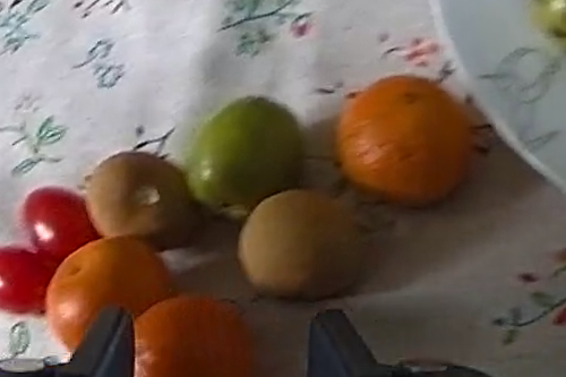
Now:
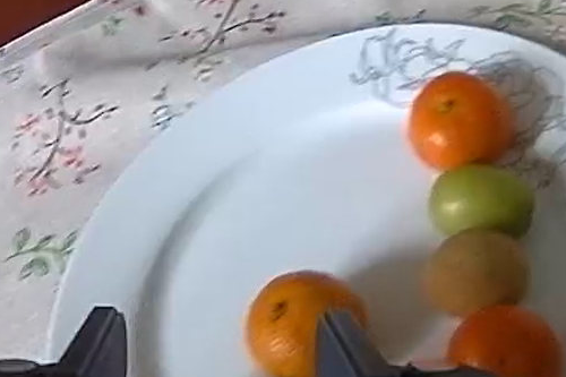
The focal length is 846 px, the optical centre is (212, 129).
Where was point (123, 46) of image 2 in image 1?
out of view
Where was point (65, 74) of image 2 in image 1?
out of view
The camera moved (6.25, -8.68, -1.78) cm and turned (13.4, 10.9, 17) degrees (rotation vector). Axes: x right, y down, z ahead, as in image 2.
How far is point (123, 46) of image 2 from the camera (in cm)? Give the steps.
In image 1: out of view, so can't triangulate
Depth ≈ 38.6 cm
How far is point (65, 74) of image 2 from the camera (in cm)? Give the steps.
In image 1: out of view, so can't triangulate
Depth ≈ 37.8 cm
